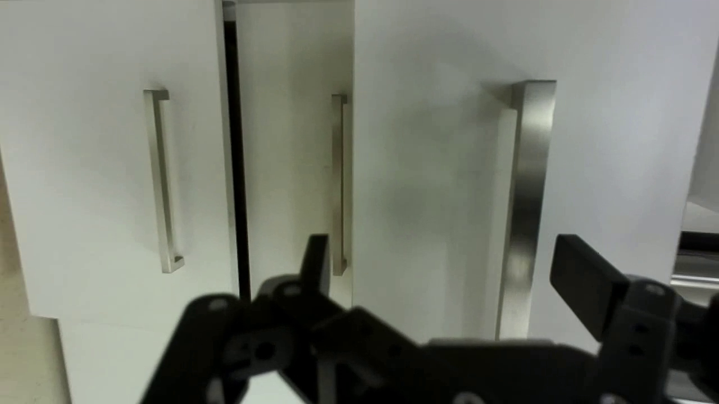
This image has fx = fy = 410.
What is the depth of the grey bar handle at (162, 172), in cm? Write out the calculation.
True size: about 25.8 cm
Opposite edges: (155, 90), (172, 271)
Size in pixels = sqrt((172 - 155)^2 + (271 - 90)^2) = 182 px
Depth = focal length * true size / size in pixels = 410 * 25.8 / 182 = 58.1 cm
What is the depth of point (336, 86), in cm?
53.3
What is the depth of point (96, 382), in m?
0.738
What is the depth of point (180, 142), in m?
0.569
